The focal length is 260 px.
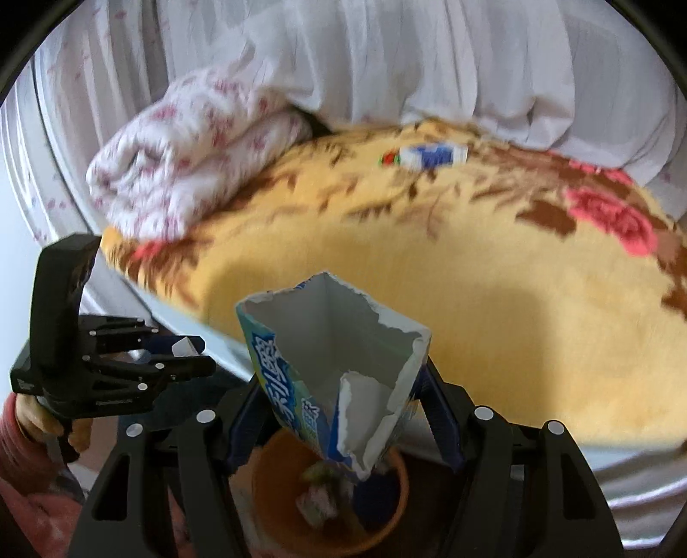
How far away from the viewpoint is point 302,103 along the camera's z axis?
0.535m

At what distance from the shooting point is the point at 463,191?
0.343 metres

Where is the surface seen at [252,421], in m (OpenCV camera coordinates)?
(-0.033, 0.043, 0.082)

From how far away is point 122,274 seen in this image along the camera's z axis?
45.1 cm

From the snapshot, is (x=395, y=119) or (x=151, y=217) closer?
(x=151, y=217)

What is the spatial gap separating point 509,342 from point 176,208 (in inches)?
21.11

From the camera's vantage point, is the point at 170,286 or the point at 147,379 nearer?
the point at 147,379

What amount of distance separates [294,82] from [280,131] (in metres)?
0.144

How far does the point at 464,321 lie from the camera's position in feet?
0.589

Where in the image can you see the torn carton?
(331, 369)

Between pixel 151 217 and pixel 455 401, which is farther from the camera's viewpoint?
pixel 151 217

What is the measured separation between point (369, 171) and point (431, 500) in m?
0.651

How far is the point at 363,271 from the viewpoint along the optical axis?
240mm

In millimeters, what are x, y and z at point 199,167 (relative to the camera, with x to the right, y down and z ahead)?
(-301, -270, 436)

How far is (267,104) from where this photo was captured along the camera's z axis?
1.686ft

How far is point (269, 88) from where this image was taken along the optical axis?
476mm

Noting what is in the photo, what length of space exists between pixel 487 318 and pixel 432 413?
0.118m

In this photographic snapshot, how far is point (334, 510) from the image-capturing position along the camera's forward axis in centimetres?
33.9
